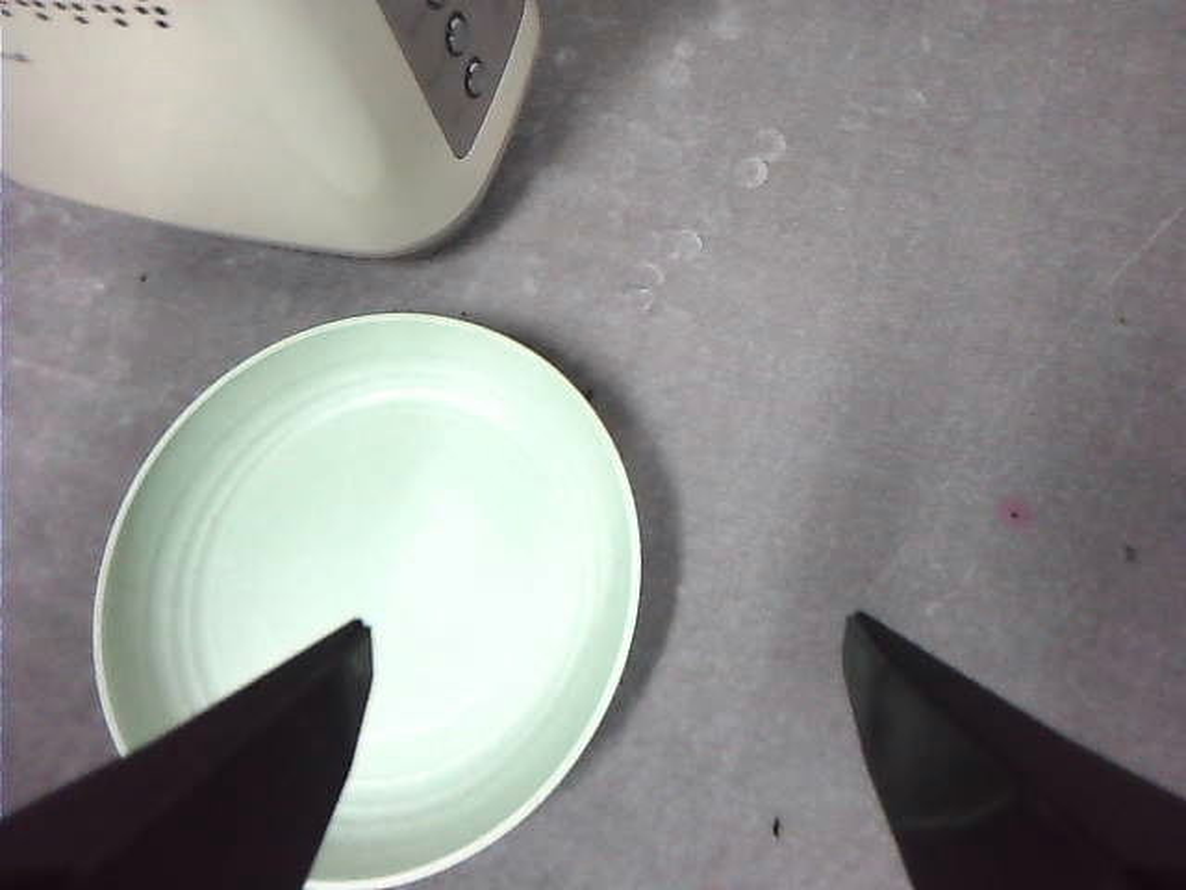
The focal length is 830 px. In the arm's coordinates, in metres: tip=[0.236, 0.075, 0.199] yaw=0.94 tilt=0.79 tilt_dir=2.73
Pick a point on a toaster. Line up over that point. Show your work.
Toaster: pixel (315, 125)
Spot straight below the gripper: (714, 730)
Error right in the image ≈ -0.111 m
Error up in the image ≈ 0.178 m
Image right, in the arm's axes = (cos(yaw), sin(yaw)) = (cos(0.94), sin(0.94)) = (0.590, 0.808)
Image up, in the arm's axes = (-sin(yaw), cos(yaw)) = (-0.808, 0.590)
Move = error right · image right + error up · image up = -0.111 · (0.590, 0.808) + 0.178 · (-0.808, 0.590) = (-0.209, 0.015) m
New position = tip + move = (0.236, 0.075) + (-0.209, 0.015) = (0.027, 0.090) m
Length of the move = √((-0.209)² + 0.015²) = 0.210 m
Already lined up (within 0.02 m)? 0.210 ≥ 0.02, so no
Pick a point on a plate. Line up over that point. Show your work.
Plate: pixel (401, 473)
Spot straight below the gripper: (714, 730)
Error right in the image ≈ -0.118 m
Error up in the image ≈ 0.095 m
Image right, in the arm's axes = (cos(yaw), sin(yaw)) = (cos(0.94), sin(0.94)) = (0.590, 0.808)
Image up, in the arm's axes = (-sin(yaw), cos(yaw)) = (-0.808, 0.590)
Move = error right · image right + error up · image up = -0.118 · (0.590, 0.808) + 0.095 · (-0.808, 0.590) = (-0.146, -0.039) m
New position = tip + move = (0.236, 0.075) + (-0.146, -0.039) = (0.090, 0.036) m
Length of the move = √((-0.146)² + (-0.039)²) = 0.151 m
Already lined up (within 0.02 m)? 0.151 ≥ 0.02, so no
